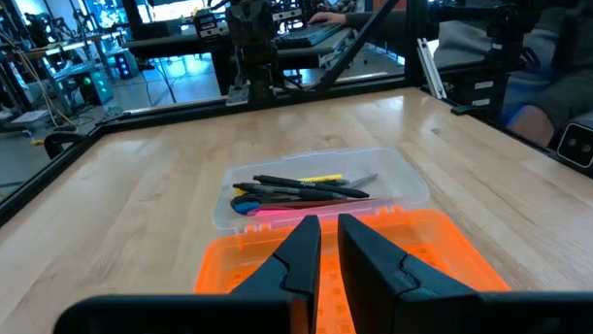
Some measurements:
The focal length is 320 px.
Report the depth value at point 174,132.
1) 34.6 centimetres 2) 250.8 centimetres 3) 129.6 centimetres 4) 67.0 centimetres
4)
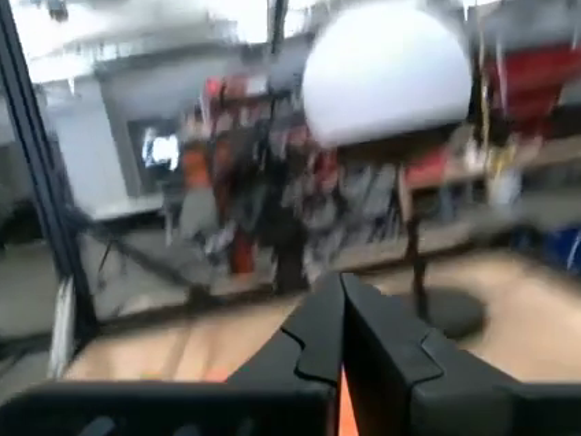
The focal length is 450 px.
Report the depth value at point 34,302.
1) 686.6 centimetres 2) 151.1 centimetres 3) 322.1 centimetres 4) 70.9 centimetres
3)
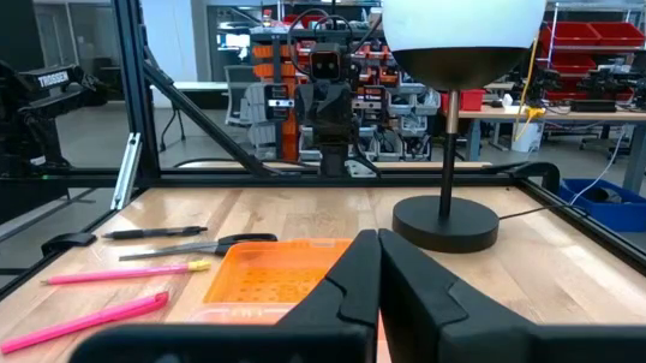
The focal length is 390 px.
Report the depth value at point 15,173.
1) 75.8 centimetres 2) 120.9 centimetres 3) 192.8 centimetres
1)
